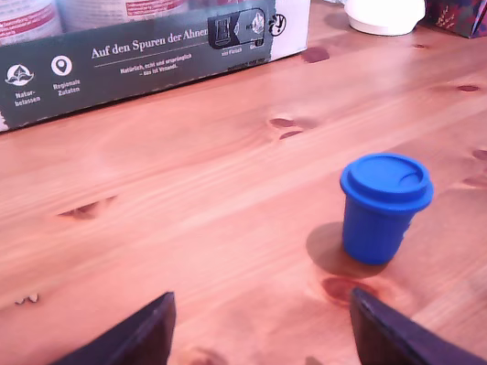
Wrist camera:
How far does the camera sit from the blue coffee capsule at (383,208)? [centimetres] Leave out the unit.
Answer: 15.6
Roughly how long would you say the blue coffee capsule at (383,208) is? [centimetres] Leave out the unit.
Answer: 4.6
